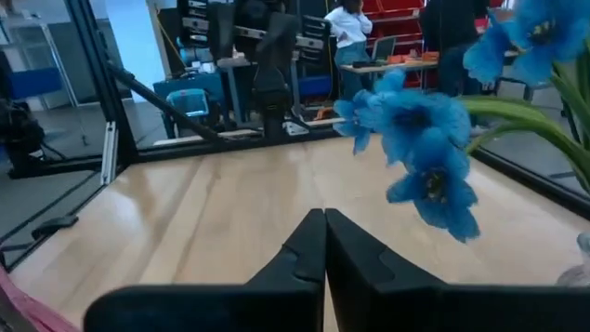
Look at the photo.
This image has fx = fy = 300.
depth diff point 183,246 - point 397,290: 13.5 inches.
point 221,226 distance to camera: 17.0 inches.
depth offset point 38,19 relative to point 296,164: 124.4 inches.
point 147,217 camera distance: 19.0 inches.
measured depth of point 48,277: 14.4 inches.
point 48,277 to point 147,217 dist: 5.7 inches.
